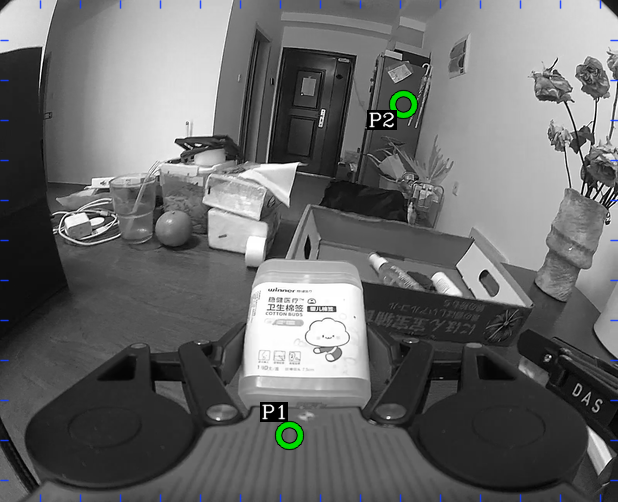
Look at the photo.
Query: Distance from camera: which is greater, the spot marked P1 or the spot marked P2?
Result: The spot marked P2.
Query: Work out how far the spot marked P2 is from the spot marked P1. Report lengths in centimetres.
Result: 314.4 cm.
